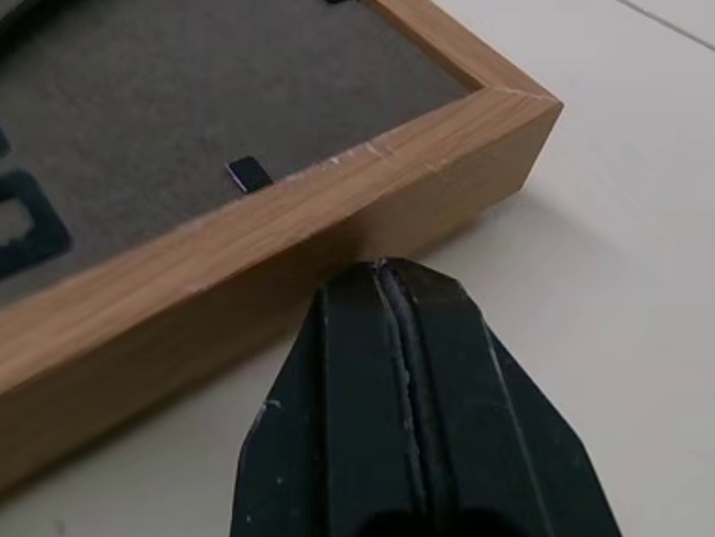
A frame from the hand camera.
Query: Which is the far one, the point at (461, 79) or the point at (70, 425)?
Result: The point at (461, 79).
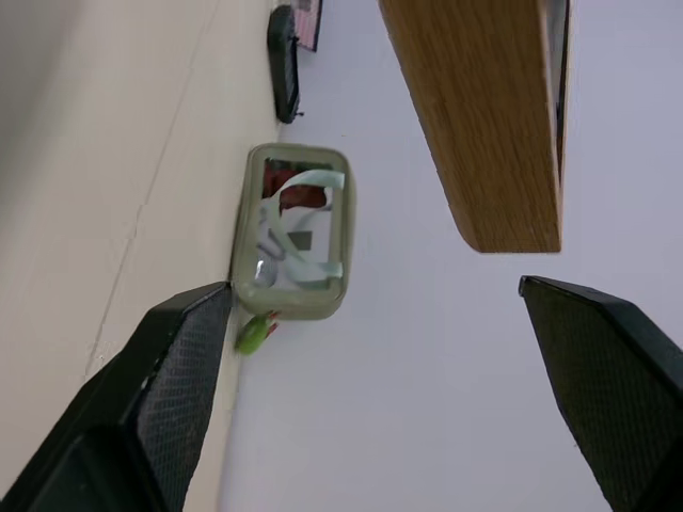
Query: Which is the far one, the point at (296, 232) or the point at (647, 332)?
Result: The point at (296, 232).
